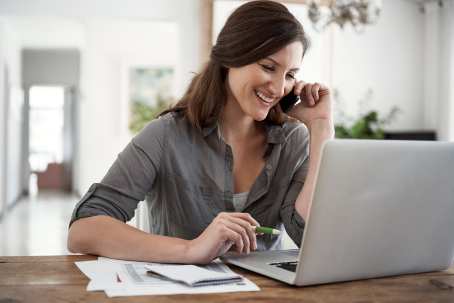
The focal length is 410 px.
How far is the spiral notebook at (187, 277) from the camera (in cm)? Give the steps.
Endpoints: (150, 275), (240, 276)
Actual size: about 16.4 cm
Size in pixels = sqrt((240 - 150)^2 + (276 - 275)^2) = 90 px
Distance from the camera = focal length * actual size / size in pixels = 410 * 16.4 / 90 = 74.7 cm
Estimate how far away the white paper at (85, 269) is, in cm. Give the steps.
Endpoints: (74, 262), (97, 262)
Actual size: about 4.7 cm
Size in pixels = 97 - 74 = 23 px
Distance from the camera = focal length * actual size / size in pixels = 410 * 4.7 / 23 = 83.8 cm
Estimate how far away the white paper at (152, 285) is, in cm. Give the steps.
Endpoints: (120, 279), (249, 280)
Actual size: about 22.4 cm
Size in pixels = sqrt((249 - 120)^2 + (280 - 279)^2) = 129 px
Distance from the camera = focal length * actual size / size in pixels = 410 * 22.4 / 129 = 71.2 cm
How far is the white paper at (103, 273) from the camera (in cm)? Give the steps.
Endpoints: (86, 288), (124, 288)
Actual size: about 6.6 cm
Size in pixels = 124 - 86 = 38 px
Distance from the camera = focal length * actual size / size in pixels = 410 * 6.6 / 38 = 71.2 cm
